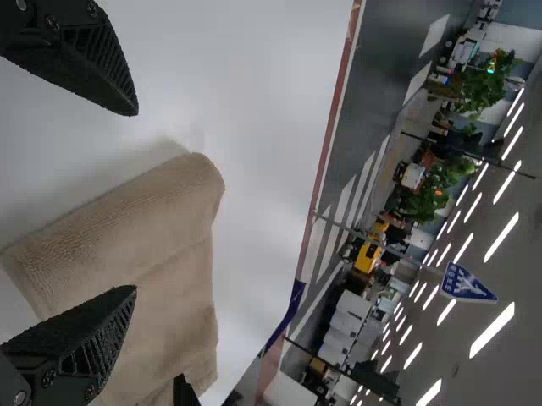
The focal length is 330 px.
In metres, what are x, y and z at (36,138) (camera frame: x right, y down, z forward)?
(-0.145, -0.038, 0.205)

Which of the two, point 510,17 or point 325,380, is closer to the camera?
point 510,17

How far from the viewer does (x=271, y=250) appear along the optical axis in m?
0.668

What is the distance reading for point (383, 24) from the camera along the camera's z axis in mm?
3345

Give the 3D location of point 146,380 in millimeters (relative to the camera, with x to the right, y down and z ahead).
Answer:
(-149, 217, 396)

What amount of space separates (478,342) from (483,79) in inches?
220.14

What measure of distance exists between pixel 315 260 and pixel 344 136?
2198 mm

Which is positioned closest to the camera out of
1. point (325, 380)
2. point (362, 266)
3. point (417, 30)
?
point (417, 30)

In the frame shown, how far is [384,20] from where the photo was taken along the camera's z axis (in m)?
3.333

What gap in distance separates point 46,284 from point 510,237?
6917 millimetres

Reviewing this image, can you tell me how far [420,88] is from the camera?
7116 mm

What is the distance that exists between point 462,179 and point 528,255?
5.669 m

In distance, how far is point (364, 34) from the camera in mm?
3006

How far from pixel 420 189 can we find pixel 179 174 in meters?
10.403

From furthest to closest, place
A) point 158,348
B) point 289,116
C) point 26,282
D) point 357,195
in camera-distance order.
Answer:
point 357,195 > point 289,116 > point 158,348 > point 26,282

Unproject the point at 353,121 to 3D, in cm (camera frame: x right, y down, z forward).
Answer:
(97.8, -92.4, 391.0)

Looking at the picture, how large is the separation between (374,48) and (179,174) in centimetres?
369.2

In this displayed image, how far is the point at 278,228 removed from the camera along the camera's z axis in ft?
2.115

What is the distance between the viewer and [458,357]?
5419 mm

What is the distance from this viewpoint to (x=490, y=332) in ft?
15.911

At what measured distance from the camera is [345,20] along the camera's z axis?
1.686 feet

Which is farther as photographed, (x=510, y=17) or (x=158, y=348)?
(x=510, y=17)

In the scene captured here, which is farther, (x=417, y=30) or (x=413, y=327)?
(x=413, y=327)
